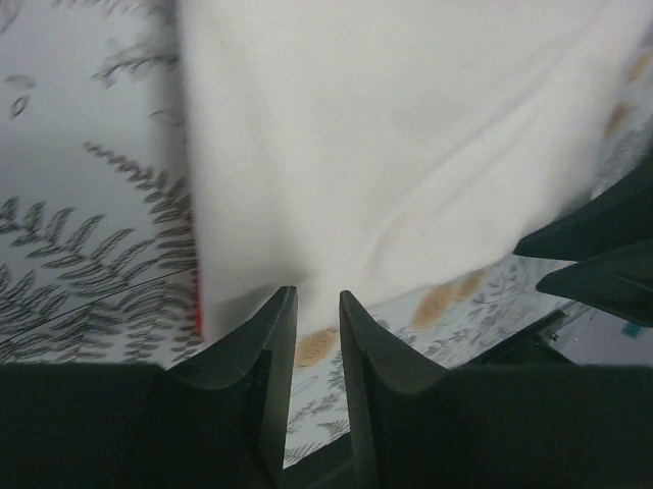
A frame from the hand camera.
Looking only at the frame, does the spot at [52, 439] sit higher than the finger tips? No
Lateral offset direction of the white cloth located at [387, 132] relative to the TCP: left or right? Right
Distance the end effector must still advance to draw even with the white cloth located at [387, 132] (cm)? 6.8 centimeters
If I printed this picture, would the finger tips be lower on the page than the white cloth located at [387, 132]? Yes
